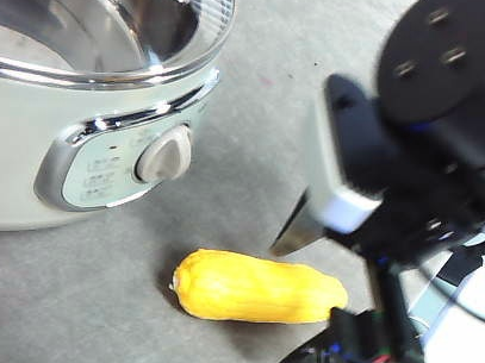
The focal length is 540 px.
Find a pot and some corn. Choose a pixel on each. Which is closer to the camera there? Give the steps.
Pot: at (78, 152), depth ≈ 25.4 cm
Corn: at (256, 288), depth ≈ 35.4 cm
Depths: 25.4 < 35.4
Closer to the camera: pot
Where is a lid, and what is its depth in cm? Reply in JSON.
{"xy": [78, 23], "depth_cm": 37.9}
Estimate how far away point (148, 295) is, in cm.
34.5
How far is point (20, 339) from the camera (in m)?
0.292
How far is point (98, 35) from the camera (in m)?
0.379
